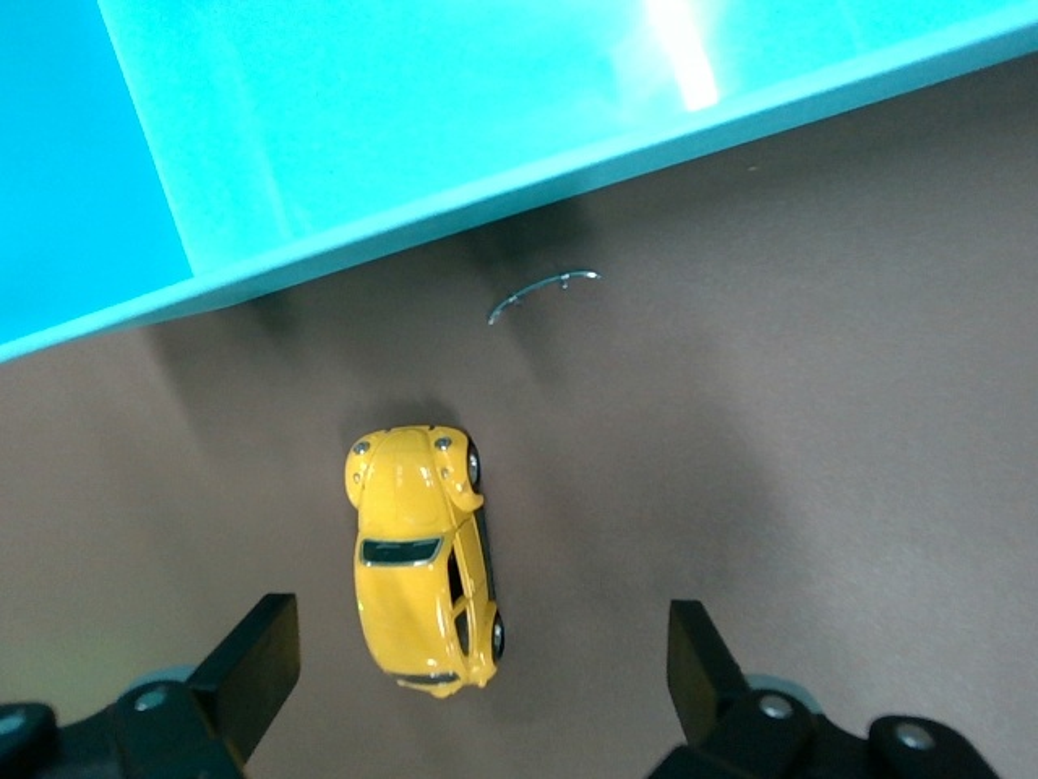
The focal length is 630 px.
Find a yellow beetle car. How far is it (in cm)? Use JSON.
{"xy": [427, 601], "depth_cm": 21.5}
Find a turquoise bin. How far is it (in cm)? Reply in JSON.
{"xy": [206, 154], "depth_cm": 23.2}
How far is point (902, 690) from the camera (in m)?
0.226
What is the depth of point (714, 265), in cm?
20.8
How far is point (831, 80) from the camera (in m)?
0.105
